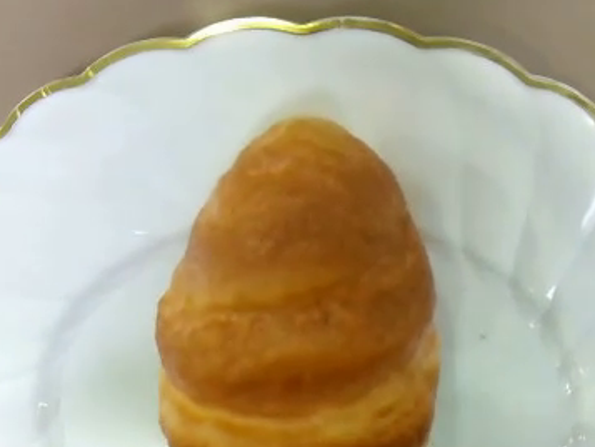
Prompt: what is distance of the spot at pixel (x=512, y=242) to the camera
Response: 125 millimeters.

Prompt: Range to the spot at pixel (x=452, y=304)?
Response: 131 millimeters.

Prompt: How much distance separates the camera from the spot at pixel (x=587, y=79)?
Response: 111 millimeters.

Prompt: Range to the spot at pixel (x=130, y=254)?
Response: 131 millimeters.

Prompt: How far into the scene is the spot at pixel (x=545, y=199), counting from the camera?
Response: 120 millimeters.

Prompt: The spot at pixel (x=124, y=436): more than 300 millimeters from the lens or not? Answer yes or no.
Response: No.

